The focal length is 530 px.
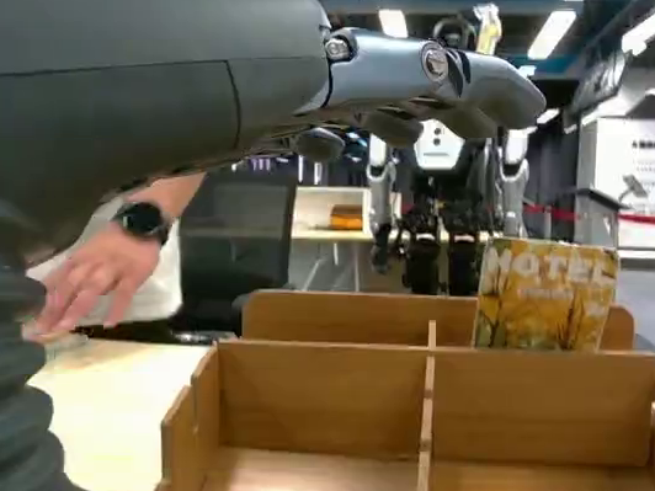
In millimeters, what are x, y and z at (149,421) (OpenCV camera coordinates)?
(-141, 142, 445)

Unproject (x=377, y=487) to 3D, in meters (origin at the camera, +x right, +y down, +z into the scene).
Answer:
(0.019, 0.092, 0.197)

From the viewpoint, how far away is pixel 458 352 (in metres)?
0.199

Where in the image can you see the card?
(546, 294)

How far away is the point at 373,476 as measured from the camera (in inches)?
8.03

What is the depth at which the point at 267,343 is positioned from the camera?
0.222 m

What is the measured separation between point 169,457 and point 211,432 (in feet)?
0.107

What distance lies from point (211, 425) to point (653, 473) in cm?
17.6

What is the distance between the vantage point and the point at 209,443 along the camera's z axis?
223 mm

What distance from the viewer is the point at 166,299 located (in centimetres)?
71.0

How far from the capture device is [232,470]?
217 mm

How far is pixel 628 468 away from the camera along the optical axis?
0.189 metres

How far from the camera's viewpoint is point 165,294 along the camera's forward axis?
2.327 feet
